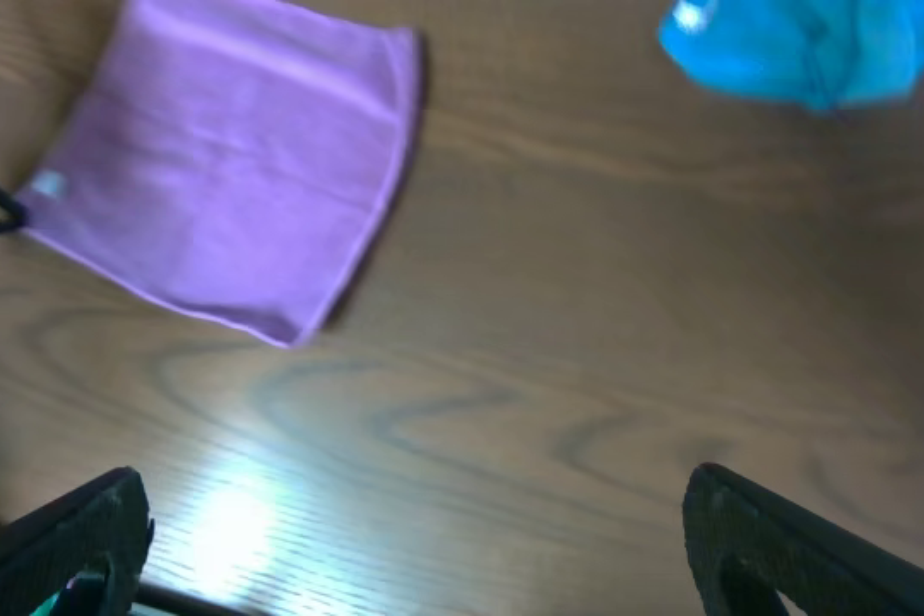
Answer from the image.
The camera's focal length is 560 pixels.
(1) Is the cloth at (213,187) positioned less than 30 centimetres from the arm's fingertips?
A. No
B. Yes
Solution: A
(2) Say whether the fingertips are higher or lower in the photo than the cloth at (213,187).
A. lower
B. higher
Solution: A
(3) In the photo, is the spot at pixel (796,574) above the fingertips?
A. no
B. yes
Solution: A
